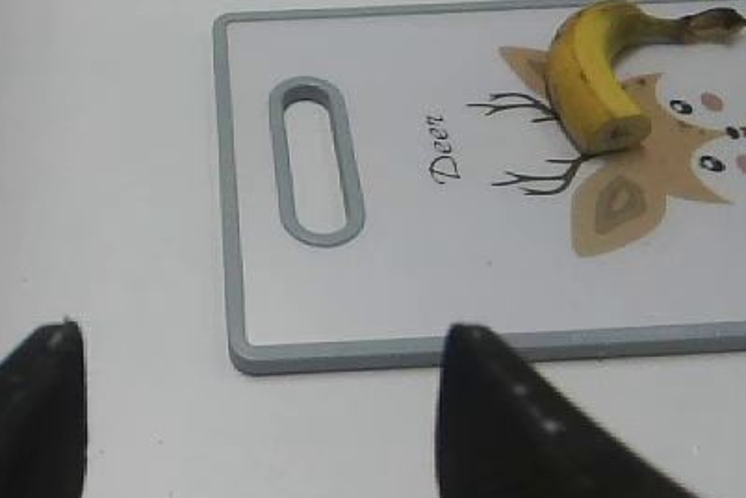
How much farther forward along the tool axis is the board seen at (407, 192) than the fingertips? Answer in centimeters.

~31cm

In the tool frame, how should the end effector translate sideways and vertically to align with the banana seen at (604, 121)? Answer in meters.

Right: 0.17m, down: 0.07m

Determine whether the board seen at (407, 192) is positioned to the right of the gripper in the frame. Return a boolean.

True

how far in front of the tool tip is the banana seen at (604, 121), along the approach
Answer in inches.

~12in

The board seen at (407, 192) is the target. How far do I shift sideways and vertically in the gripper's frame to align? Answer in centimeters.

Right: 8cm, down: 10cm

